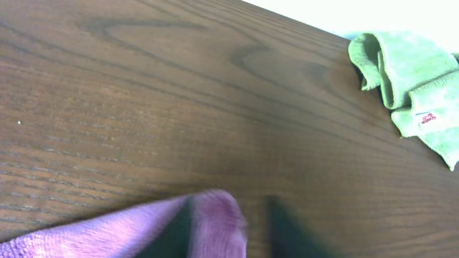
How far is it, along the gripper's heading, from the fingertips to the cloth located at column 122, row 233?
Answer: Estimated 2.9 cm.
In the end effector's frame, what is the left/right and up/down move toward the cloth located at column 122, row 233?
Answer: Translate 6.4 cm to the left and 4.6 cm down.
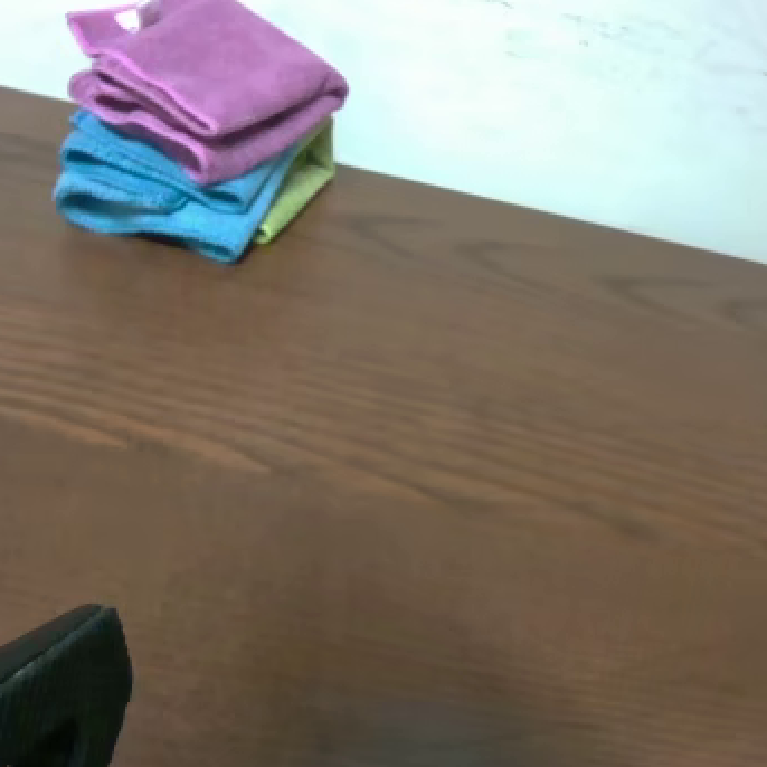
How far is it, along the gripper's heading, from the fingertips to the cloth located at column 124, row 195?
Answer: Estimated 35.4 cm.
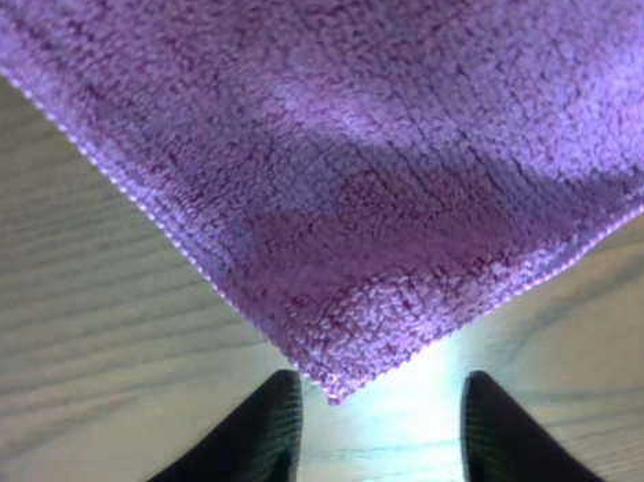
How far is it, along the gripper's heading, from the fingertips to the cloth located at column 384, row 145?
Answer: Estimated 2.8 cm.
